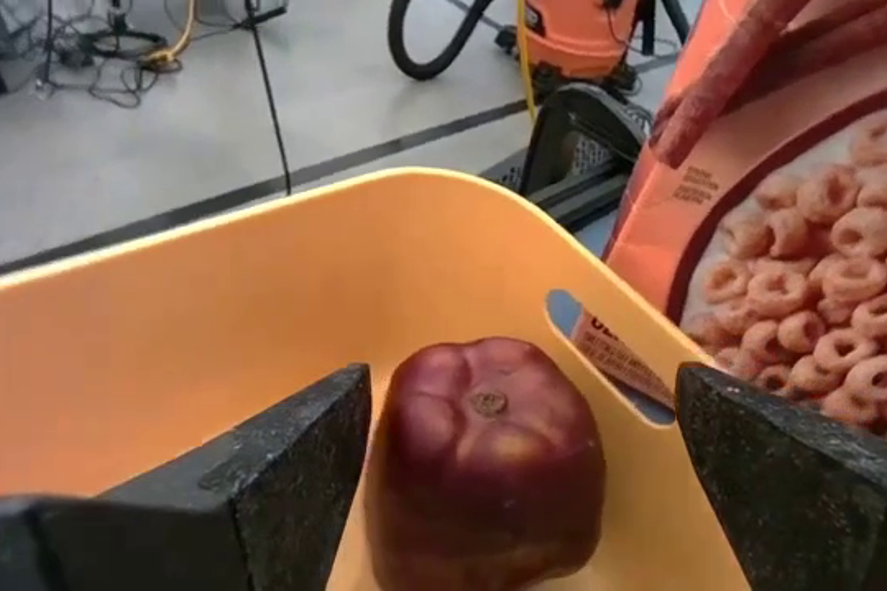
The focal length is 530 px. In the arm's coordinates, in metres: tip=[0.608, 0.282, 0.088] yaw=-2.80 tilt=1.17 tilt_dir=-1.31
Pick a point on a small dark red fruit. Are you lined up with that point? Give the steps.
Small dark red fruit: at (487, 465)
Spot straight below the gripper: (531, 394)
Offset right in the image ≈ -0.009 m
Offset up in the image ≈ -0.015 m
Image right, in the arm's axes = (cos(yaw), sin(yaw)) = (cos(-2.80), sin(-2.80)) = (-0.942, -0.335)
Image up, in the arm's axes = (-sin(yaw), cos(yaw)) = (0.335, -0.942)
Move = offset right * image right + offset up * image up = -0.009 * (-0.942, -0.335) + (-0.015) * (0.335, -0.942) = (0.003, 0.017) m
New position = tip + move = (0.608, 0.282) + (0.003, 0.017) = (0.611, 0.299) m
Length of the move = sqrt(0.003^2 + 0.017^2) = 0.017 m
Lined up (within 0.02 m)? 0.017 < 0.02, so yes
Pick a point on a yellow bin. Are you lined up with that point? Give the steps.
Yellow bin: at (202, 317)
Spot straight below the gripper: (531, 394)
Offset right in the image ≈ -0.077 m
Offset up in the image ≈ 0.025 m
Image right, in the arm's axes = (cos(yaw), sin(yaw)) = (cos(-2.80), sin(-2.80)) = (-0.942, -0.335)
Image up, in the arm's axes = (-sin(yaw), cos(yaw)) = (0.335, -0.942)
Move = offset right * image right + offset up * image up = -0.077 * (-0.942, -0.335) + 0.025 * (0.335, -0.942) = (0.081, 0.002) m
New position = tip + move = (0.608, 0.282) + (0.081, 0.002) = (0.689, 0.284) m
Length of the move = sqrt(0.081^2 + 0.002^2) = 0.081 m
Lined up (within 0.02 m)? 0.081 >= 0.02, so no
